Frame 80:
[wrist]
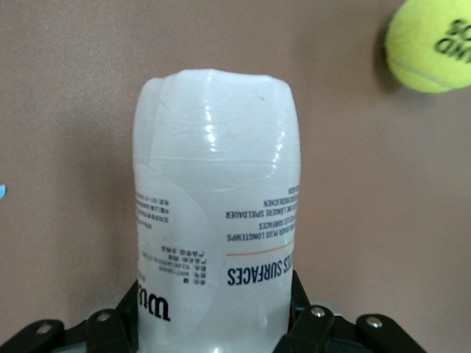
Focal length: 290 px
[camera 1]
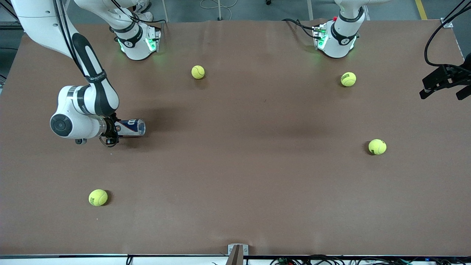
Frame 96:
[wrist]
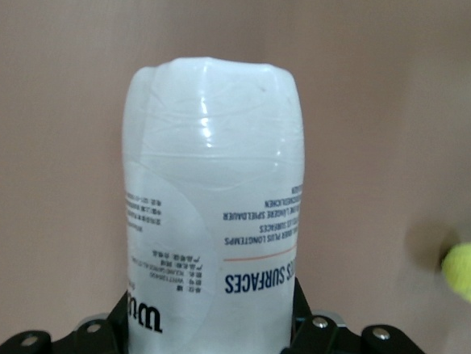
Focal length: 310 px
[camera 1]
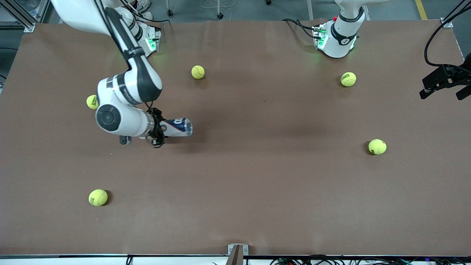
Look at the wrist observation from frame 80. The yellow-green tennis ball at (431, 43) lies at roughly 16.1 cm from the camera.
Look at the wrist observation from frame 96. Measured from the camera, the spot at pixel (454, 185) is 37.6 cm away.
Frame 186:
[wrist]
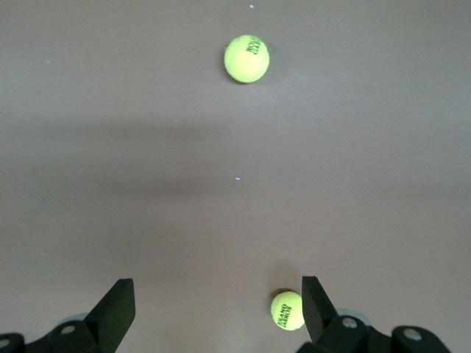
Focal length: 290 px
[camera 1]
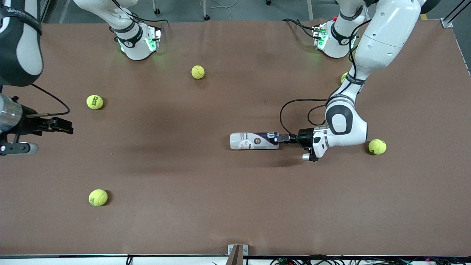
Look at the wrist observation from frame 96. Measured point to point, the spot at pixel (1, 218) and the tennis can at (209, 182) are 23.3 cm apart.
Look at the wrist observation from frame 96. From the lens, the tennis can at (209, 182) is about 12.4 cm away.
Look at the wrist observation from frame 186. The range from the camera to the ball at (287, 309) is 52.4 cm.
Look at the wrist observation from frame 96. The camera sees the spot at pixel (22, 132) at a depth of 24.8 cm.
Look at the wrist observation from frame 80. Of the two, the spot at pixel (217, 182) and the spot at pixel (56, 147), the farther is the spot at pixel (56, 147).
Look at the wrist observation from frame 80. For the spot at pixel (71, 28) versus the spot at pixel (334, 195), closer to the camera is the spot at pixel (71, 28).
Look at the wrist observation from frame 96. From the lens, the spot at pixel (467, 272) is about 35.9 cm away.
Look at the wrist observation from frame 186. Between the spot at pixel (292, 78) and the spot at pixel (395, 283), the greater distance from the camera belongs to the spot at pixel (395, 283).
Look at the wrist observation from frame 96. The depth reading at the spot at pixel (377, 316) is 39.8 cm.
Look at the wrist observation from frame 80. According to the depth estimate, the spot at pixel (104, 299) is 17.1 cm from the camera.
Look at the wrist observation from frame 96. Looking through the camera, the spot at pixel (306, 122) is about 30.8 cm away.
